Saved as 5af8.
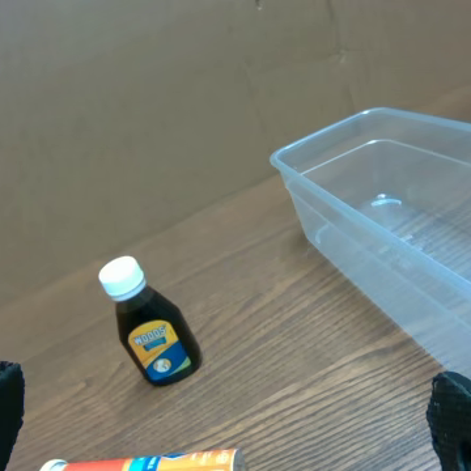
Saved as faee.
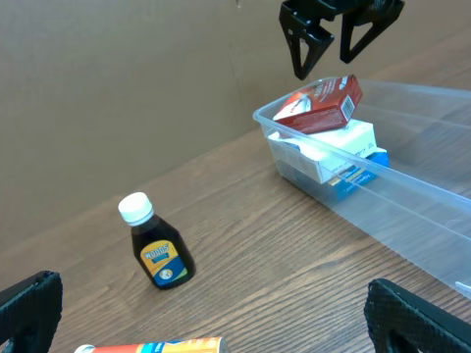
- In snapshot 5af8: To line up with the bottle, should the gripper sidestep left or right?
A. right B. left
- B
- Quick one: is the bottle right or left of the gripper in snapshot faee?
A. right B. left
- B
